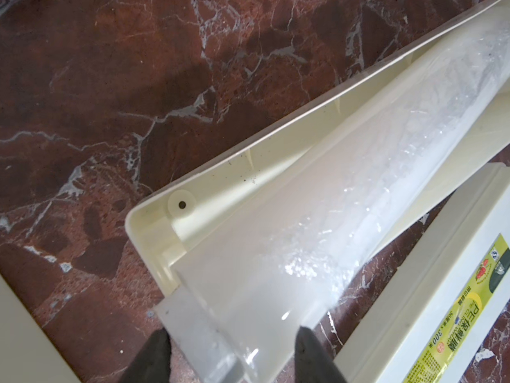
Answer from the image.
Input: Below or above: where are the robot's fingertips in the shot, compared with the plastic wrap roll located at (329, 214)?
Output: below
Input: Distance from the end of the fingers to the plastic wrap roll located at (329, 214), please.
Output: 6 cm
